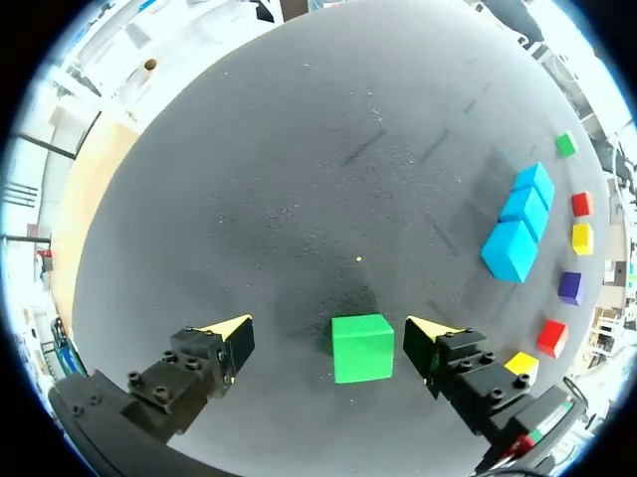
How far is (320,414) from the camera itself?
118 millimetres

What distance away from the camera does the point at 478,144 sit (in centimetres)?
12.6

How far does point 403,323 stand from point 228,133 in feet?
0.59

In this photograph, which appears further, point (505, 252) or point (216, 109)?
point (216, 109)

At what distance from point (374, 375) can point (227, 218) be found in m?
0.13

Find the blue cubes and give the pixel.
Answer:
(518,225)

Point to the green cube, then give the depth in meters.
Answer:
(362, 348), 0.090 meters

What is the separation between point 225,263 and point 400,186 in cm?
12.3

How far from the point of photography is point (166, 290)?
4.79 inches

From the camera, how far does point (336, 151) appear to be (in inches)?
4.95

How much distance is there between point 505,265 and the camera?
0.10 metres

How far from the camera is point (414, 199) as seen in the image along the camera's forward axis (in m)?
0.12

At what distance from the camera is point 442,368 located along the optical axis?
2.40 inches

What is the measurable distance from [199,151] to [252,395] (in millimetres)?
188

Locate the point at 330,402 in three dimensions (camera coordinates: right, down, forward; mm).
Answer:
(2, 115, 119)

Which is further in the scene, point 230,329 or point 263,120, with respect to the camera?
point 263,120

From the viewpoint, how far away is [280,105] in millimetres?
127

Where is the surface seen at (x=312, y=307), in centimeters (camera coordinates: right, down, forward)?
(-1.0, 3.9, 12.2)
